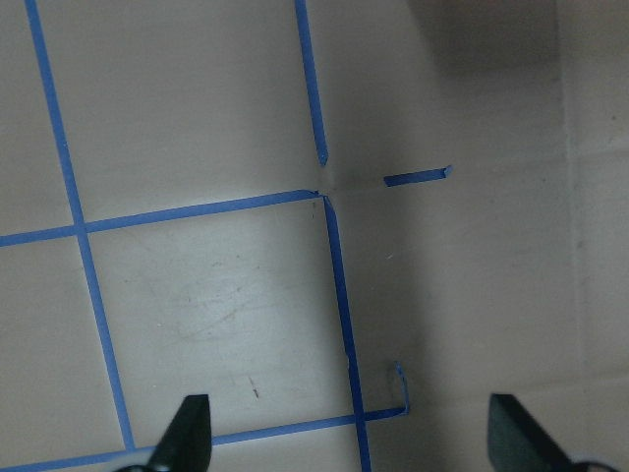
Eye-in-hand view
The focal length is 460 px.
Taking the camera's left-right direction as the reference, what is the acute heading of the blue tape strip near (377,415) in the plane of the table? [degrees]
10
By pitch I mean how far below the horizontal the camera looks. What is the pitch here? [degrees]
82
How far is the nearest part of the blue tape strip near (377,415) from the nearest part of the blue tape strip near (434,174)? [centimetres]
23
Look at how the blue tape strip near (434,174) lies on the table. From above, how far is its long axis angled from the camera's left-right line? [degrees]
9
